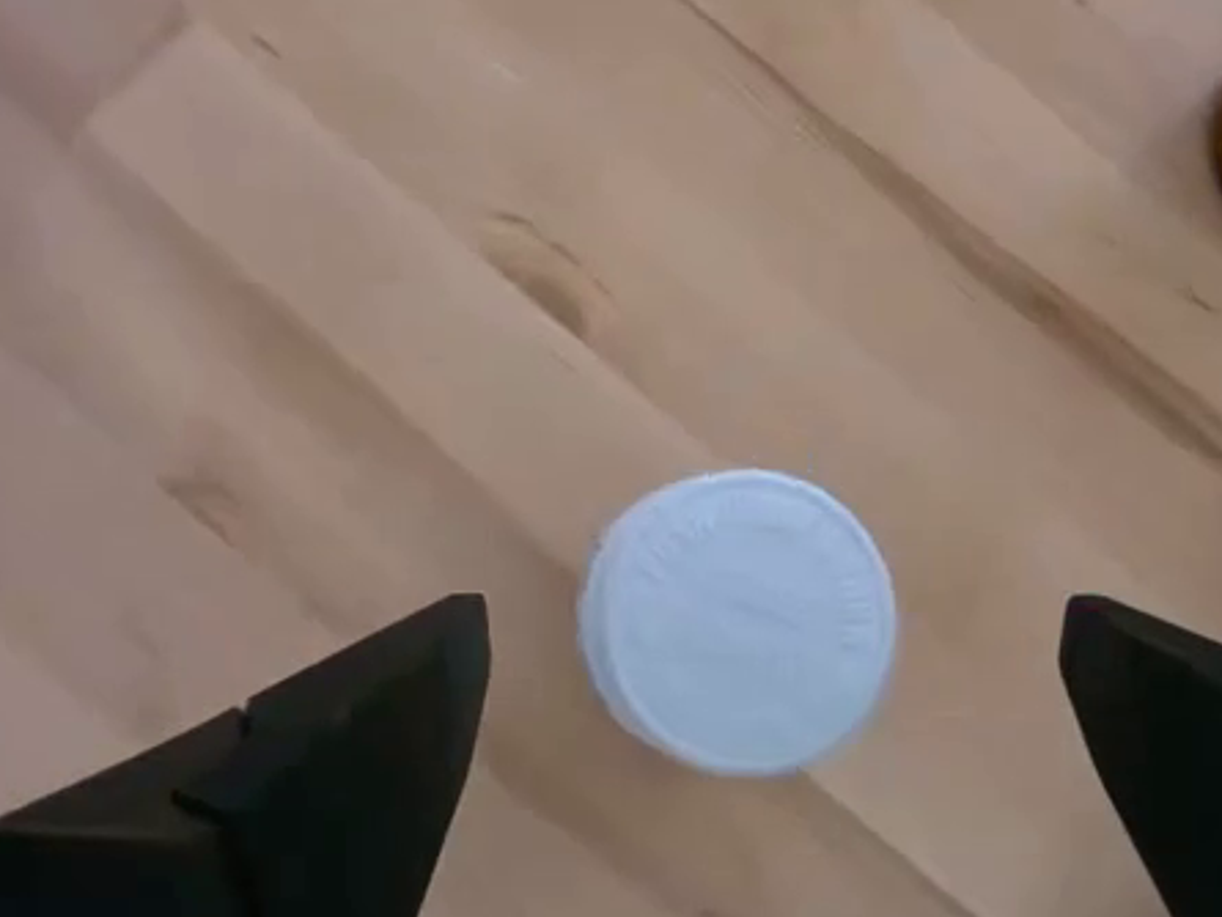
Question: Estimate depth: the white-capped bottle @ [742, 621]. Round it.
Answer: Maybe 5 inches.

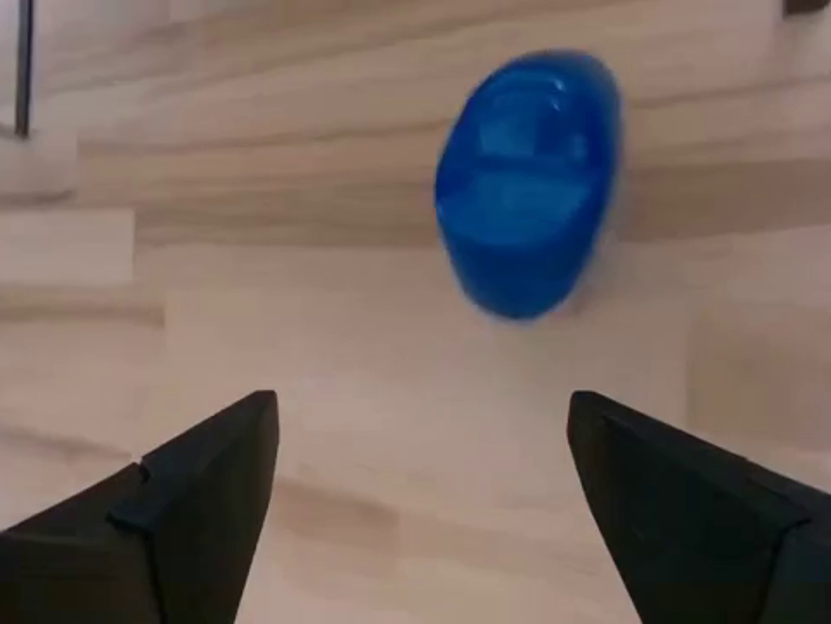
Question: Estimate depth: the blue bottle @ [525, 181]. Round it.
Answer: Maybe 5 inches.

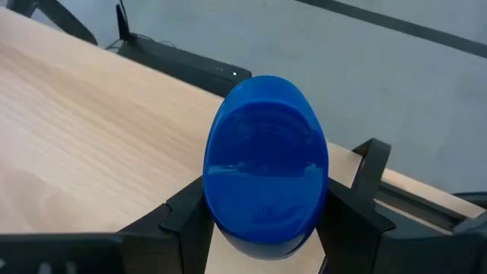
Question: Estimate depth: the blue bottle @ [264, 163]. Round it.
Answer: Maybe 3 inches.

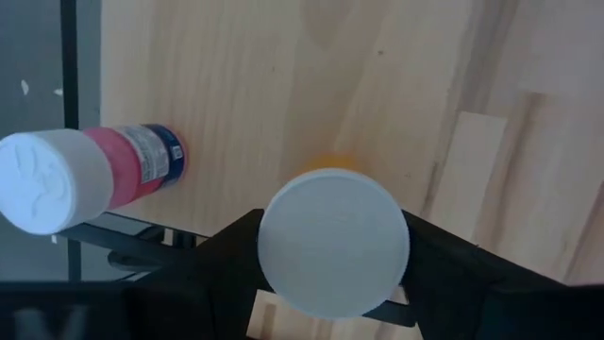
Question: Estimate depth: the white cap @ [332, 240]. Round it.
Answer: Maybe 3 inches.

